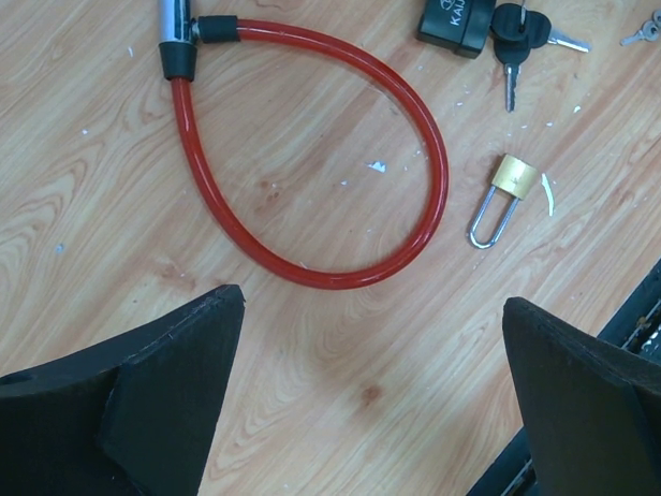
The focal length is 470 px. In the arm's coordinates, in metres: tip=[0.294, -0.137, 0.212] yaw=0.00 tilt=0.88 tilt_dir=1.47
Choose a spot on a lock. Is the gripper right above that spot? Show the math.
Lock: pixel (454, 24)
Going straight down, the gripper lands at: (344, 266)
Error right in the picture ≈ 0.073 m
Error up in the picture ≈ 0.173 m
Picture right, in the arm's axes = (cos(yaw), sin(yaw)) = (cos(0.00), sin(0.00)) = (1.000, 0.000)
Picture up, in the arm's axes = (-sin(yaw), cos(yaw)) = (0.000, 1.000)
Move = error right · picture right + error up · picture up = 0.073 · (1.000, 0.000) + 0.173 · (0.000, 1.000) = (0.073, 0.173) m
Goal = tip + move = (0.294, -0.137) + (0.073, 0.173) = (0.367, 0.036) m
Length of the move = √(0.073² + 0.173²) = 0.188 m
Lined up (within 0.02 m)? 0.188 ≥ 0.02, so no
